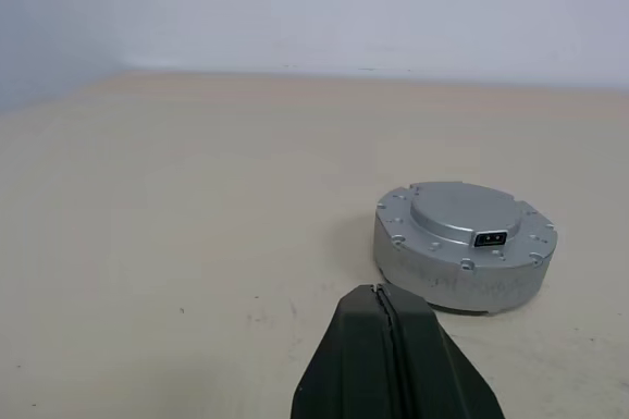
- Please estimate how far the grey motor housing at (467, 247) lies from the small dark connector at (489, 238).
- 1.0 cm
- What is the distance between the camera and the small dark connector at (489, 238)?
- 19.1 cm
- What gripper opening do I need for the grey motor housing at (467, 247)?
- 8.0 cm
